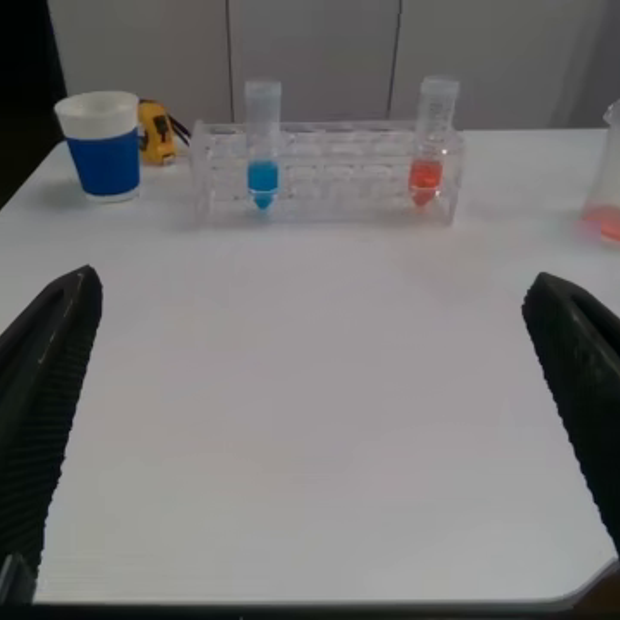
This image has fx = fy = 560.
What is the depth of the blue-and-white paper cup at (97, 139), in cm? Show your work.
True span: about 10.6 cm
Endpoints: (97, 92), (97, 198)
Apparent span = 198 - 92 = 106 px
Depth = focal length * true span / apparent span = 560 * 10.6 / 106 = 56.0 cm
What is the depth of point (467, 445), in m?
0.31
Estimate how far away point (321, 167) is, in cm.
48.6
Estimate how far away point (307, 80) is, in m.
1.37
